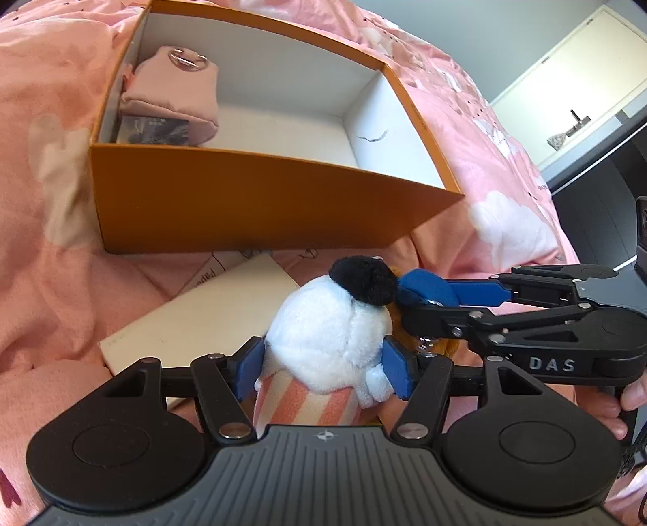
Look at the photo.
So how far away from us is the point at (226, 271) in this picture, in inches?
8.7
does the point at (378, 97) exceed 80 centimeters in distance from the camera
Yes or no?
No
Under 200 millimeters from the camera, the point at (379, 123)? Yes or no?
No
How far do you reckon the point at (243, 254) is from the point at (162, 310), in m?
0.088
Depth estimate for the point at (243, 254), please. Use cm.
24.7
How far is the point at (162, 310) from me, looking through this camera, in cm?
17.7
